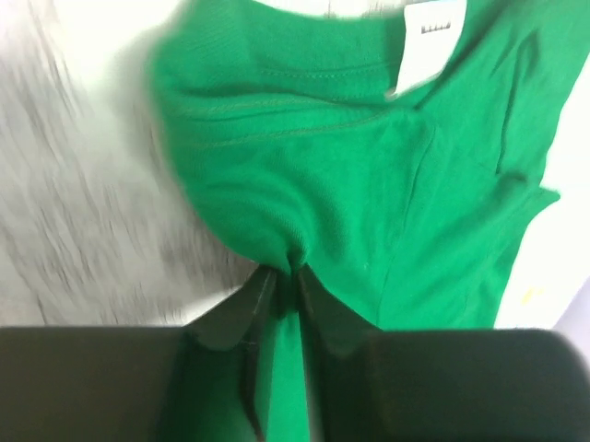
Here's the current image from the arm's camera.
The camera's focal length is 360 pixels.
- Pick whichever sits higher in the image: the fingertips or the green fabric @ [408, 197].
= the green fabric @ [408, 197]
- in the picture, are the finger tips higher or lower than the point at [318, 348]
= higher
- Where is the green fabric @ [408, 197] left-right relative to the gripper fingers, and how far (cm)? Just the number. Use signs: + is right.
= 5.8
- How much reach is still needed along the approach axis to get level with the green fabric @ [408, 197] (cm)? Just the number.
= 3.7
